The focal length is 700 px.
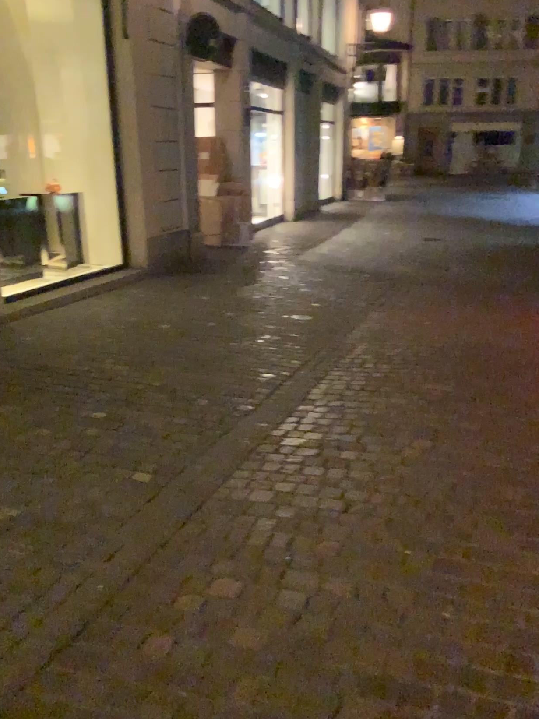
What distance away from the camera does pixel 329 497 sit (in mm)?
3035

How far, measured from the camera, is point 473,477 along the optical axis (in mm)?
3156

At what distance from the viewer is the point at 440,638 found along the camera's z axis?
2.09 meters

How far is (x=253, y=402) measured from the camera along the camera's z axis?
4285 millimetres

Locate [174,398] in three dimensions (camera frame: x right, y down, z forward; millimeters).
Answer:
(-592, 248, 4357)

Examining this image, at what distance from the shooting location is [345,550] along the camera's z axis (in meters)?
2.61

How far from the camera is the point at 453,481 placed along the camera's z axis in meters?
3.13

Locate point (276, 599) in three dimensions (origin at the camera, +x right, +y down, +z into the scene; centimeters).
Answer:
(2, 81, 233)

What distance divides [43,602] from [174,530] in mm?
607

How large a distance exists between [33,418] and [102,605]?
189 centimetres

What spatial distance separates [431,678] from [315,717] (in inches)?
14.0

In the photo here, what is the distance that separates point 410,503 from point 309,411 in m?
1.25

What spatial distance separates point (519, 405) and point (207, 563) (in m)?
2.33

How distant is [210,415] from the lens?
4.09 m

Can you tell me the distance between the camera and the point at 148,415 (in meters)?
4.09

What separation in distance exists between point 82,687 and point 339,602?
2.74 feet

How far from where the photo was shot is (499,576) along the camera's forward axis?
240 centimetres

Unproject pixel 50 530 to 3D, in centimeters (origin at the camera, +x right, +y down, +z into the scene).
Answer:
(-89, 70, 284)
